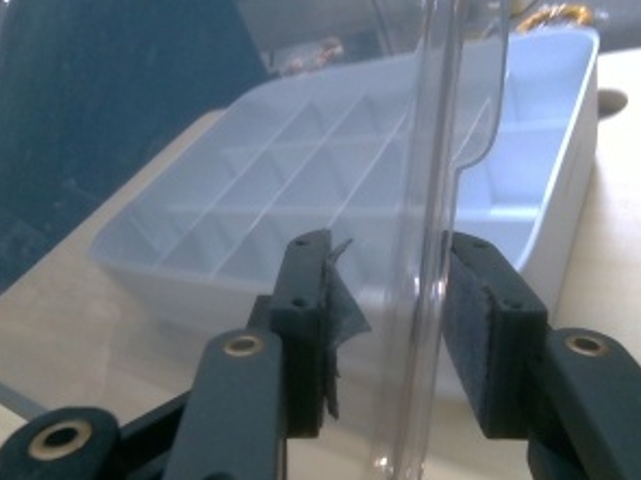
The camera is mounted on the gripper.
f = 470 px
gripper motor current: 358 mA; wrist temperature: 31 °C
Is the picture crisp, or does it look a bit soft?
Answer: A bit soft and hazy
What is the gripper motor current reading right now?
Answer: The gripper motor current is 358 mA.
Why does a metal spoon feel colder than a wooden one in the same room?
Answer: Metal conducts heat away from your hand faster than wood does.
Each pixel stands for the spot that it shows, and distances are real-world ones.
Pixel (55, 244) from pixel (148, 435), distance?
Answer: roughly 23.9 centimetres
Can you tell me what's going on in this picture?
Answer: A black two-fingered gripper is around the edge of a clear plastic piece, with a white divided tray behind it on a light-coloured surface.
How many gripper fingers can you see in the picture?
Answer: There are two gripper fingers.
